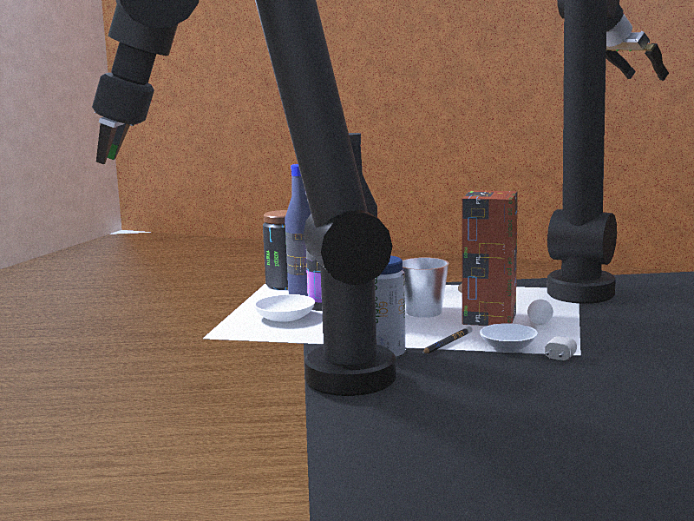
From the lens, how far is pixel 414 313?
5.135 ft

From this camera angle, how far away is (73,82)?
567.1cm

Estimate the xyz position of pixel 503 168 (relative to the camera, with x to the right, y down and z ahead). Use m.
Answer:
(0.823, -0.486, 5.041)

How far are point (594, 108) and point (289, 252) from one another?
1.873 ft

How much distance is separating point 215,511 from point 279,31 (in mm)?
1706

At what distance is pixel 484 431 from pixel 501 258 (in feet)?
1.363

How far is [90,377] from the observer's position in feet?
11.679

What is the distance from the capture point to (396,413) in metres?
1.183

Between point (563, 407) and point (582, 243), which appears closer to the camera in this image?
point (563, 407)

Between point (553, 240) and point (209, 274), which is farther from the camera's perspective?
point (209, 274)

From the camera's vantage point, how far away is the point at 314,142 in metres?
1.180

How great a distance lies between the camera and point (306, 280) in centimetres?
169.3

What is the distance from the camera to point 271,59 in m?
1.170

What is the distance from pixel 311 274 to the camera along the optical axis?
5.269ft

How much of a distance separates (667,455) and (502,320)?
47.8 cm

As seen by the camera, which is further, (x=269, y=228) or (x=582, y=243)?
(x=269, y=228)

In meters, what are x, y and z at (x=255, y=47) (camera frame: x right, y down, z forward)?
(-0.524, -1.218, 5.485)
